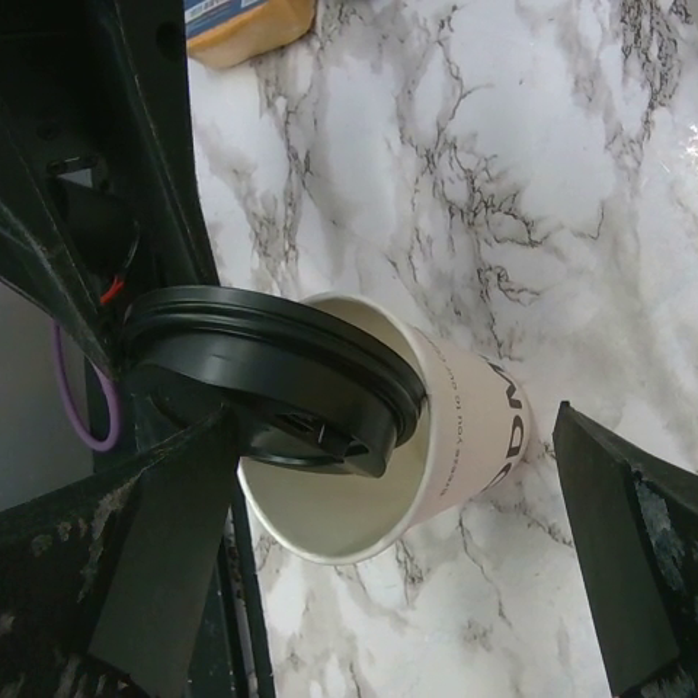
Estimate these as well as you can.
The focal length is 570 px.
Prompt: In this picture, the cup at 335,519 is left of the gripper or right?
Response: left

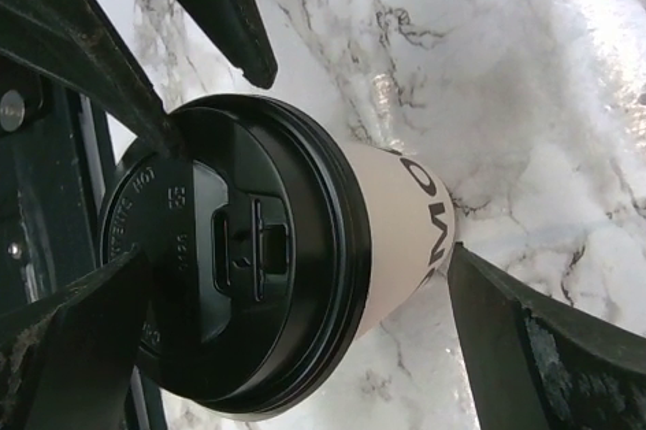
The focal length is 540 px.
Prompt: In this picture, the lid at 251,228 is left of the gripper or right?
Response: left

